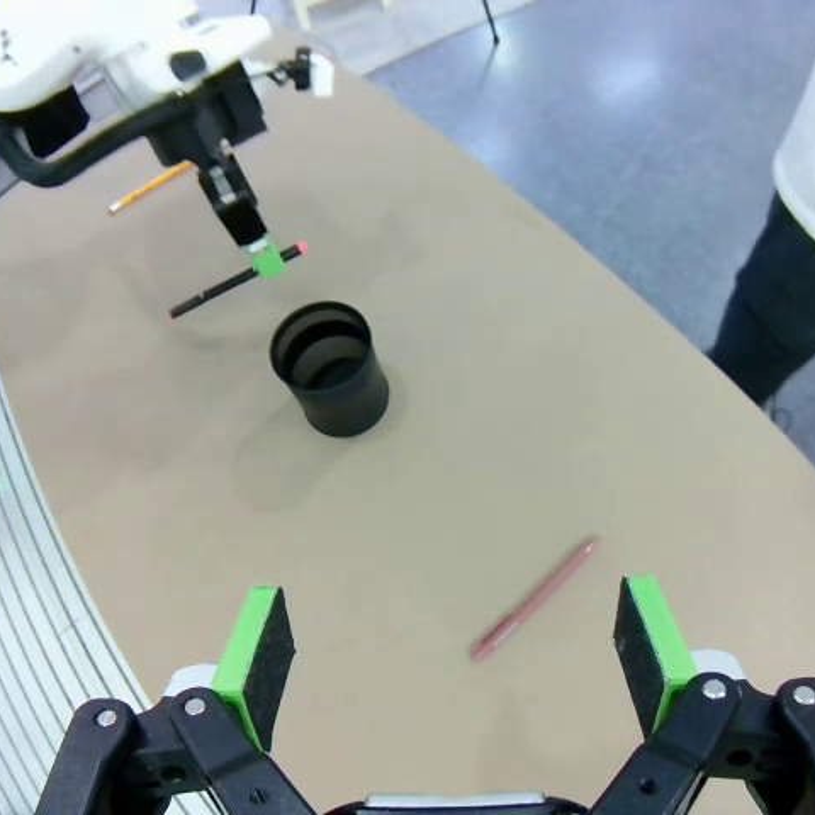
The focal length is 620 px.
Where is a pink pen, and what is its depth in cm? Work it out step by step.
Position in the image: (581, 552)
Endpoints: (472, 658), (597, 539)
Span in the image = √((597 - 472)² + (658 - 539)²) = 173 px
Physical span ≈ 14.0 cm
Depth = focal length × physical span / span in the image = 620 × 14.0 / 173 = 50.2 cm
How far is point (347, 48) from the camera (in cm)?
219.9
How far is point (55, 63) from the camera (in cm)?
33.1
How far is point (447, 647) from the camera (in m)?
0.48
